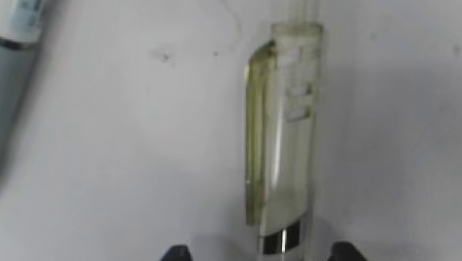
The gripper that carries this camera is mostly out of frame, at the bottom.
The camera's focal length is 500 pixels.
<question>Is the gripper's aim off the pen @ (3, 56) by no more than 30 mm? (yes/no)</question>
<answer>no</answer>
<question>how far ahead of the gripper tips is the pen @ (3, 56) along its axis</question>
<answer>Around 6 mm to go.</answer>
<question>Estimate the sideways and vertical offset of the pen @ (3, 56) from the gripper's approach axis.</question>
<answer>It's 52 mm left and 48 mm up in the gripper's frame.</answer>
